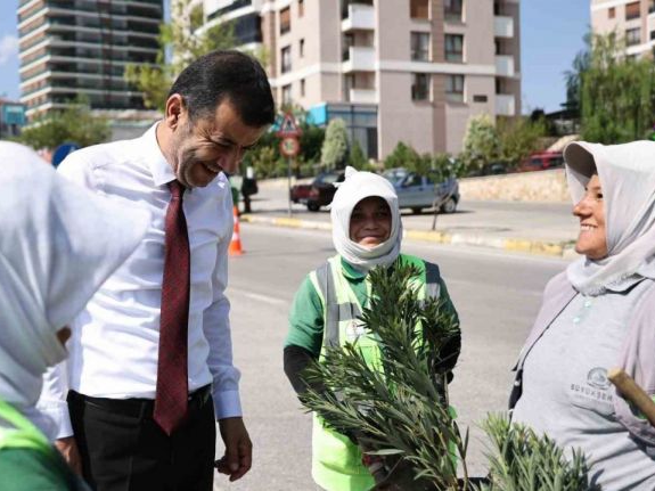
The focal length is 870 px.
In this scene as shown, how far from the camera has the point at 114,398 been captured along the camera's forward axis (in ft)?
7.39

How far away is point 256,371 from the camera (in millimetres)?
6786

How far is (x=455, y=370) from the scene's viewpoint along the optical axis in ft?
21.9

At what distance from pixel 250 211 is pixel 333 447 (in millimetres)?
27736

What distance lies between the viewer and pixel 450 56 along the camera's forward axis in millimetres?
62971

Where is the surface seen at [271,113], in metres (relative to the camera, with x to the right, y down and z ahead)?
(-0.16, -0.37, 2.43)

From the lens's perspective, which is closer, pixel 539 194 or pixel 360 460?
pixel 360 460

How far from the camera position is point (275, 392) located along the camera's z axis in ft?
20.3

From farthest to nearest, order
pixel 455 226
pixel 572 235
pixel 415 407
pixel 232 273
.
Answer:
pixel 455 226, pixel 572 235, pixel 232 273, pixel 415 407

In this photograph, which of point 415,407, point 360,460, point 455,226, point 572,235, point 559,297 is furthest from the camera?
point 455,226

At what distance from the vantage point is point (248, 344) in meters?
7.88

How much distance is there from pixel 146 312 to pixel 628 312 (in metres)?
1.22

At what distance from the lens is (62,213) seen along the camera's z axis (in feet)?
3.56

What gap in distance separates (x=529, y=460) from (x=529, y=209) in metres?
27.9

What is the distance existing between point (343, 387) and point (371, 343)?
3.28 ft

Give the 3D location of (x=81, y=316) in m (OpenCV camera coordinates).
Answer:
(-0.66, 0.19, 2.32)

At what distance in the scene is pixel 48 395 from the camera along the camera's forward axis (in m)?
2.18

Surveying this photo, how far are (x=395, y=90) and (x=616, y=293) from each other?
59.7m

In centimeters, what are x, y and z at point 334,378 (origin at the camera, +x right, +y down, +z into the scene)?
(1, 26, 173)

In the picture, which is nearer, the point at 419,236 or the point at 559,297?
the point at 559,297

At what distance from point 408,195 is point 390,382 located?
2650 centimetres

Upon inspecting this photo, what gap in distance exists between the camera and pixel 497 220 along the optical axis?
76.5 feet

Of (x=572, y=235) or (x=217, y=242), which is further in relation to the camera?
(x=572, y=235)
